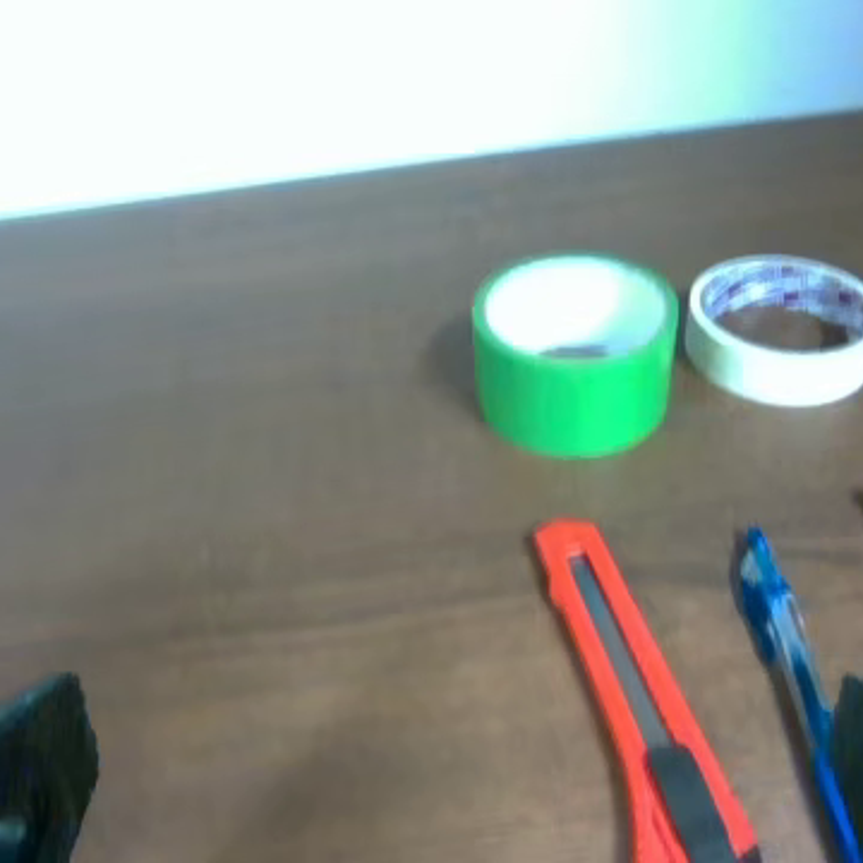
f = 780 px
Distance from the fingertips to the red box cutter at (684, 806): 15.0 cm.
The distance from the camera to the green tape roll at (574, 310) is 38.4 cm.
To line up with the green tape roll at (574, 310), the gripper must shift right.
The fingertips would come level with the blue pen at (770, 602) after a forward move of 14.8 cm.
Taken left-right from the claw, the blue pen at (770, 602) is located 10.4 cm right.
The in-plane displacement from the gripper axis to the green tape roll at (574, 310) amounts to 5.0 cm right and 3.5 cm down.
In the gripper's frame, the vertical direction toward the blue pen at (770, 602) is down.
